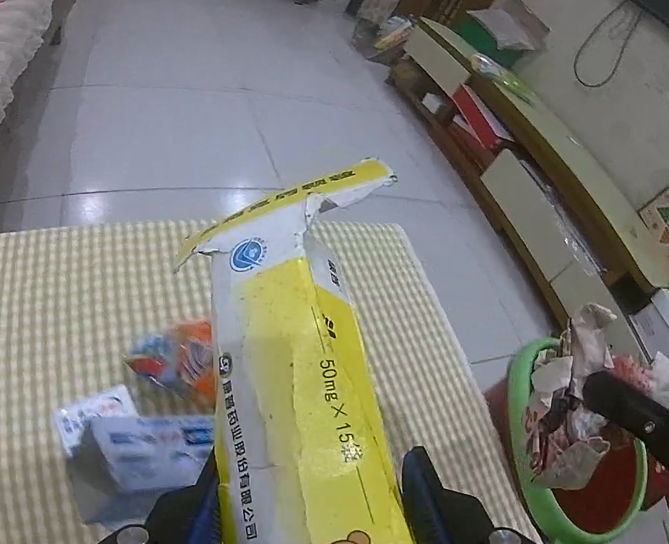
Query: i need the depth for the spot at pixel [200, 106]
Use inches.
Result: That's 53.0 inches.
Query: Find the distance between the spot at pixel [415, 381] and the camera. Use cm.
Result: 37.7 centimetres, roughly.
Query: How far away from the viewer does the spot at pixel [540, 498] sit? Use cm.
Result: I'd say 31.8 centimetres.
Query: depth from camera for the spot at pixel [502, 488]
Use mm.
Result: The depth is 338 millimetres.
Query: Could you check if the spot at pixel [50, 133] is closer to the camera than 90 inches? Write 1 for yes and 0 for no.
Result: 1
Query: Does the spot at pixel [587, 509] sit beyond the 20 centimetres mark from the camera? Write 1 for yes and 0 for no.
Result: 1
